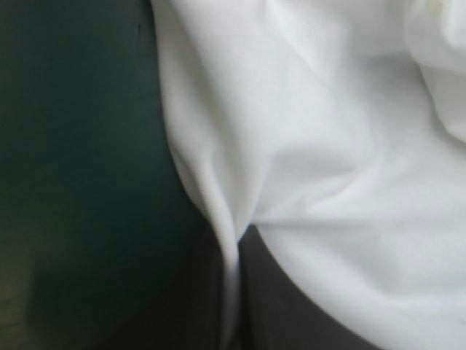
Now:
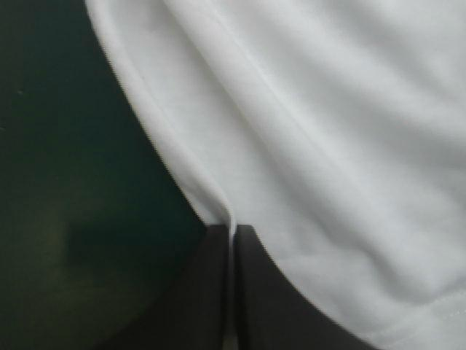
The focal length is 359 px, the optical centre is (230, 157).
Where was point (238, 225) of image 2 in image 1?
moved
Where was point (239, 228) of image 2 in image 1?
on the gripper
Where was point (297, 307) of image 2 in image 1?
on the gripper
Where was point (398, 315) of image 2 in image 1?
out of view
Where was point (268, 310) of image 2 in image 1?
on the gripper
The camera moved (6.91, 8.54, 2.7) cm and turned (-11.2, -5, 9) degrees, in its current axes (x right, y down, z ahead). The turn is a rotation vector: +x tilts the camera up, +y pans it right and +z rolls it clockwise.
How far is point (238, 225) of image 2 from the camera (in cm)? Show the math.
Same point in image 1: it moved, so can't triangulate
Estimated depth ~ 11.6 cm
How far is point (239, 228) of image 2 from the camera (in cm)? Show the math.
Same point in image 1: it moves with the camera, so can't triangulate
Estimated depth ~ 11.3 cm
